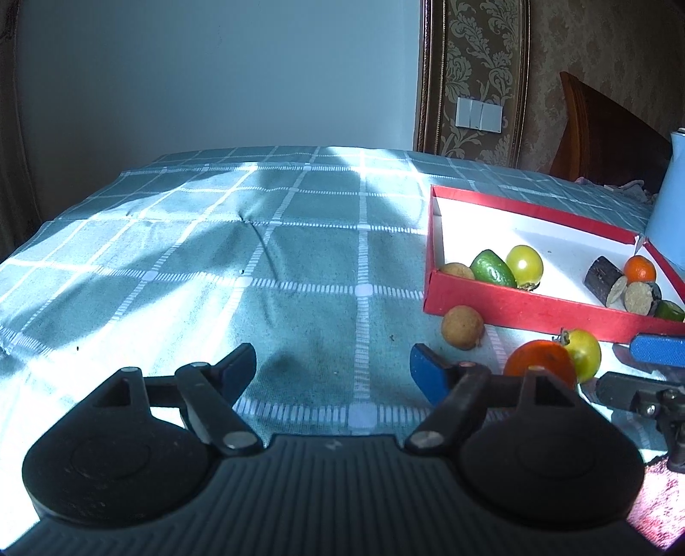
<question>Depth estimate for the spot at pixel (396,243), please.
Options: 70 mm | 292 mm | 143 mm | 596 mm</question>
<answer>292 mm</answer>
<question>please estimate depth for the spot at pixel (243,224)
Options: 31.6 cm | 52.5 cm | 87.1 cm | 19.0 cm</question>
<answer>31.6 cm</answer>
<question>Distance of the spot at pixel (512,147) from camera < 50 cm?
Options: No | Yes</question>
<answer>No</answer>
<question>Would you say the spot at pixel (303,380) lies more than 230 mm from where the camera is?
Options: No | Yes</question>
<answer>No</answer>
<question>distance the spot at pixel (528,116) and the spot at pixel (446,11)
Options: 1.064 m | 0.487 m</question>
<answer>0.487 m</answer>
